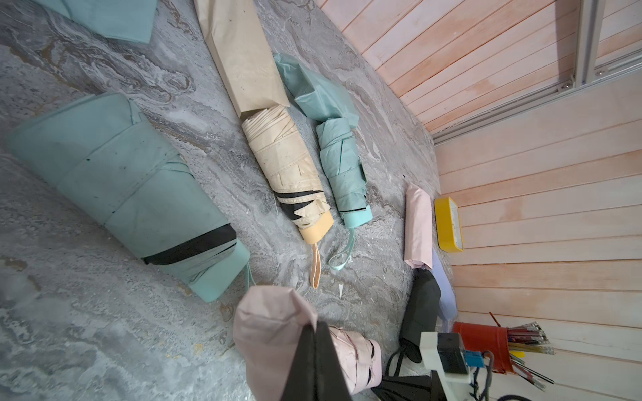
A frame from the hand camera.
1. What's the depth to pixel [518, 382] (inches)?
23.9in
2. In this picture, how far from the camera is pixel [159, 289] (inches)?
7.0in
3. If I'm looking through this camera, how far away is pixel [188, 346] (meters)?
0.185m
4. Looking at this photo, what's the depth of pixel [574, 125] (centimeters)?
61.8cm
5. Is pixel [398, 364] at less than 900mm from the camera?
Yes
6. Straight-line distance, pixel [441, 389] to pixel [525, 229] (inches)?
24.0in
